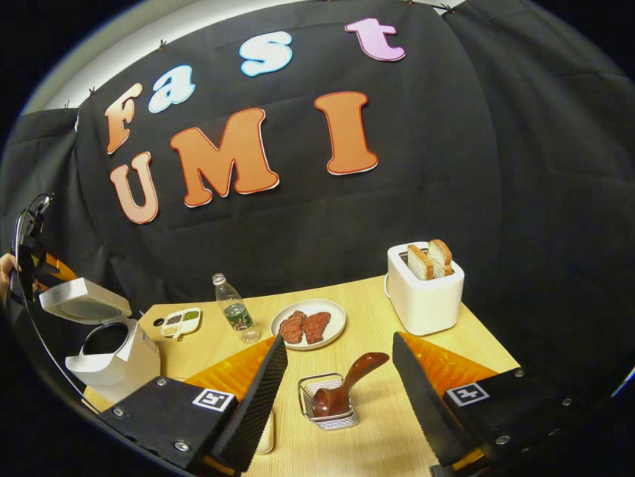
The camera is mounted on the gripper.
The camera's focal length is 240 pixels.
Q1. Find the distance between the spot at pixel (425, 230) and the camera. Give it in mm.
A1. 768 millimetres.

Q2. What's the distance to the spot at pixel (345, 179) from the camera position? Give it in mm.
A2. 723 millimetres.

Q3. Determine the distance from the spot at pixel (495, 90) to the spot at pixel (187, 231). Give it in mm.
A3. 1311 millimetres.

